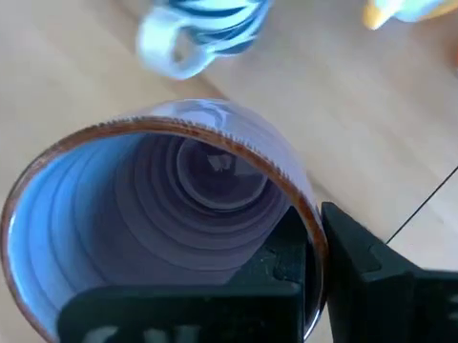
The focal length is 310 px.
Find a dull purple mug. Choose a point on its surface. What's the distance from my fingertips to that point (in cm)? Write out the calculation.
Where the fingertips would meet: pixel (304, 224), depth ≈ 10.9 cm
Dull purple mug: pixel (149, 203), depth ≈ 13.3 cm
Forward = object depth − fingertip depth = 13.3 − 10.9 = 2.4 cm
Right of the fingertips ≈ -6.4 cm
Down from the fingertips ≈ -0.5 cm
Distance = √(forward² + right² + down²) = √(2.4² + (-6.4)² + (-0.5)²) = 6.9 cm
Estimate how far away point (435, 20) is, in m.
0.247
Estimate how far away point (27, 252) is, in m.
0.088
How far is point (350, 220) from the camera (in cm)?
9.2
